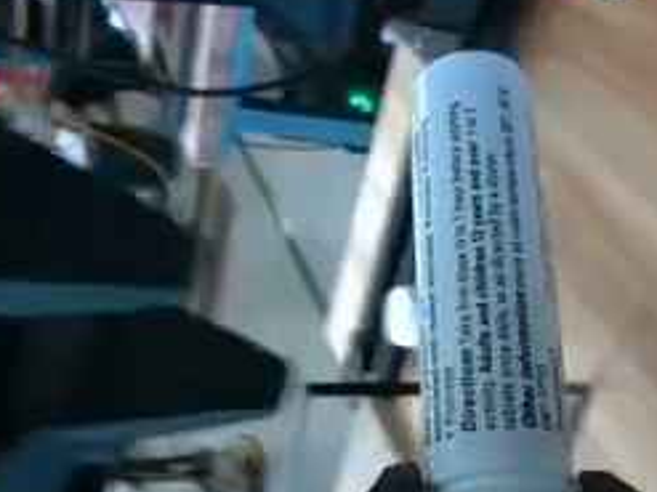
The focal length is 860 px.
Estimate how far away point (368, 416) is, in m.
0.458
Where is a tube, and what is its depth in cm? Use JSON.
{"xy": [496, 426], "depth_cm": 10.3}
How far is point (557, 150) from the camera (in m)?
0.554
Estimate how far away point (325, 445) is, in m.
3.258
